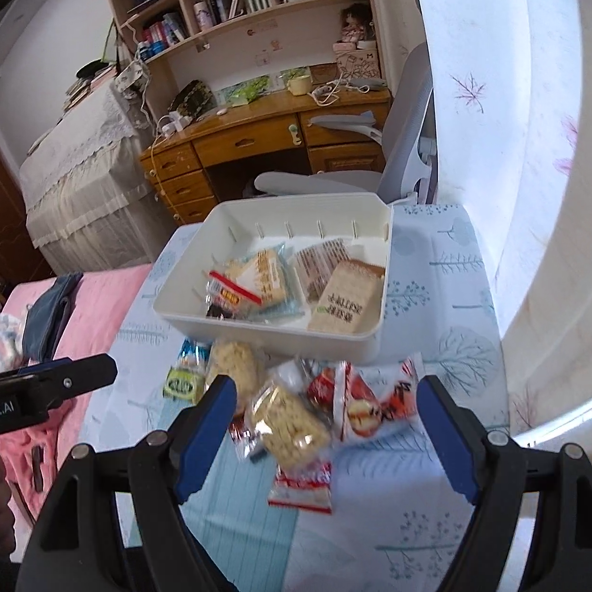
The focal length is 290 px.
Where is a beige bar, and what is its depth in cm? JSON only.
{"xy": [347, 297], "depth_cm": 36.3}
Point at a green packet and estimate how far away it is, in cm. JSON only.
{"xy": [183, 383], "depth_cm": 35.7}
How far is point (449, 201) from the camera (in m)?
0.506
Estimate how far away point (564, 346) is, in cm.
16.5
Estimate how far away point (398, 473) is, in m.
0.264
